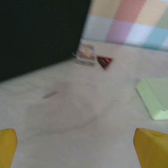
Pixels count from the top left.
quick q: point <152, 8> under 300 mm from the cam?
Nope.
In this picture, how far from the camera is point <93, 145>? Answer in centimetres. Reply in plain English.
The distance from the camera to point <93, 145> is 27.3 cm.
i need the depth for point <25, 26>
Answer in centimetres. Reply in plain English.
In this image, the depth of point <25, 26> is roughly 23.5 cm.
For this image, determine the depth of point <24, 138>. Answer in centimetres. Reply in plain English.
The distance from the camera to point <24, 138> is 24.7 cm.
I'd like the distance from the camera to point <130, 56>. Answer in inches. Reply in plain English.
From the viewpoint of this photo, point <130, 56> is 20.4 in away.
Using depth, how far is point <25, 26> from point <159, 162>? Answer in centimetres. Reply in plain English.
The direct distance between point <25, 26> and point <159, 162> works out to 25.8 cm.
